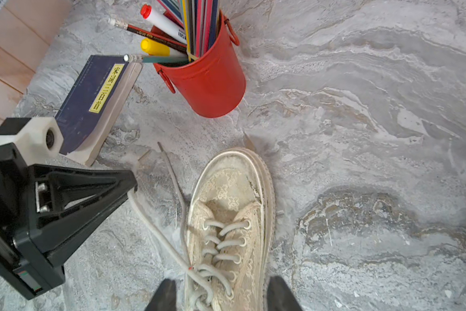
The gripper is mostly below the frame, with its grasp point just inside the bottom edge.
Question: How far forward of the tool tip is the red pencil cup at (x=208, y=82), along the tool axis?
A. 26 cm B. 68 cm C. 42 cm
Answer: A.

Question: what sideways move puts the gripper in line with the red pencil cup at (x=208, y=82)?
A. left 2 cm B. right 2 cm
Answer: A.

